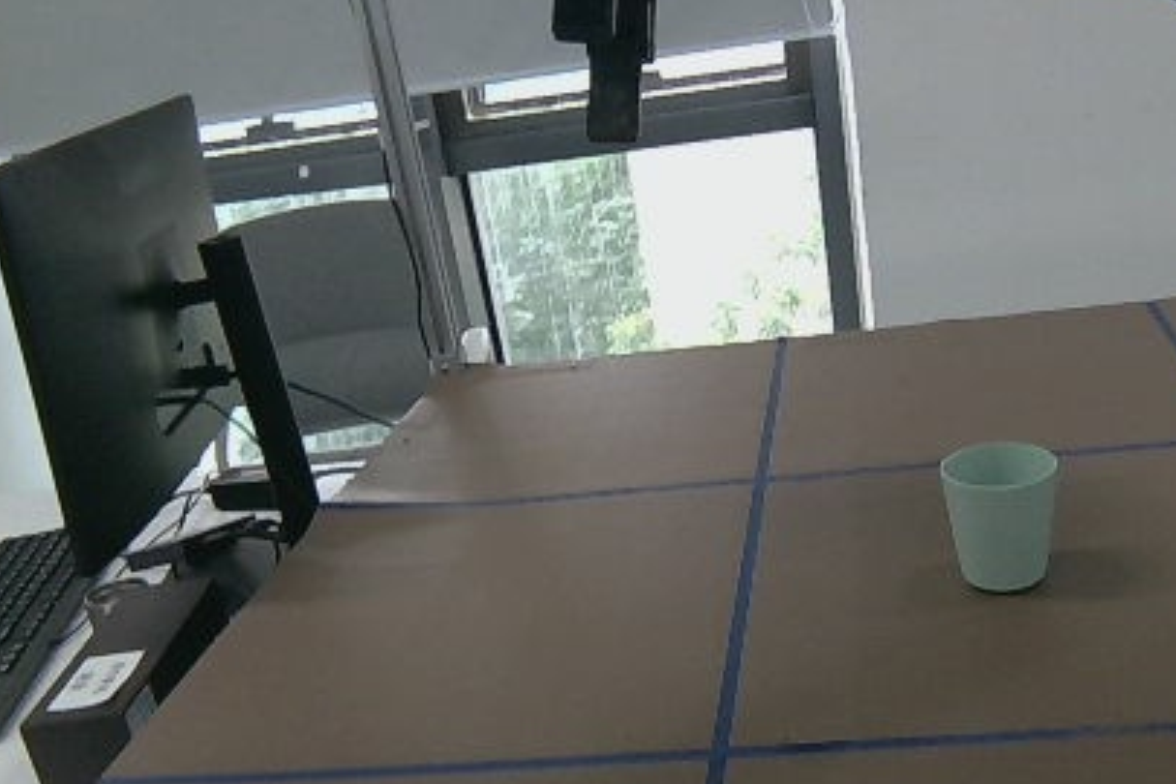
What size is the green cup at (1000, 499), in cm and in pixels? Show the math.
Real size ≈ 10.5 cm
Edges: (1000, 442), (1000, 590)
Size in the image = 590 − 442 = 148 px
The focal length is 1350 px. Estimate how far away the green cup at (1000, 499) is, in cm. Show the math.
Distance = focal length × real size ÷ size in the image = 1350 × 10.5 ÷ 148 = 95.8 cm
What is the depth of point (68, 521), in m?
1.045
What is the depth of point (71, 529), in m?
1.046
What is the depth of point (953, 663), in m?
0.846
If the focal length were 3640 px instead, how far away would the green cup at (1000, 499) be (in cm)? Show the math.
Distance = focal length × real size ÷ size in the image = 3640 × 10.5 ÷ 148 = 258.2 cm
